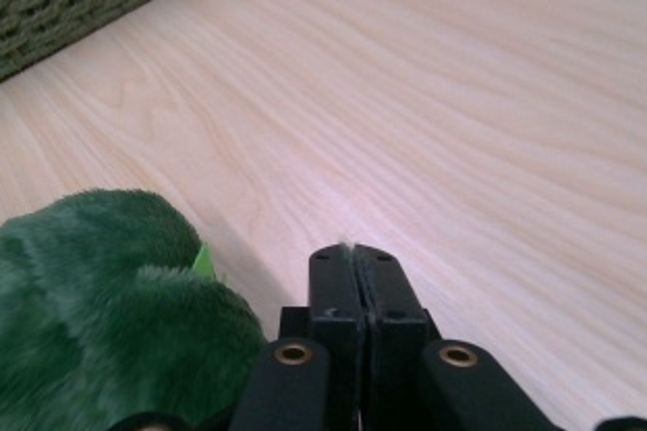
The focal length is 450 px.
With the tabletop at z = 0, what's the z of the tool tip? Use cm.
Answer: 5.5 cm
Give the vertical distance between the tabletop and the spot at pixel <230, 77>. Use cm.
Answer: 0.0 cm
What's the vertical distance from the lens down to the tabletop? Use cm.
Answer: 15.3 cm
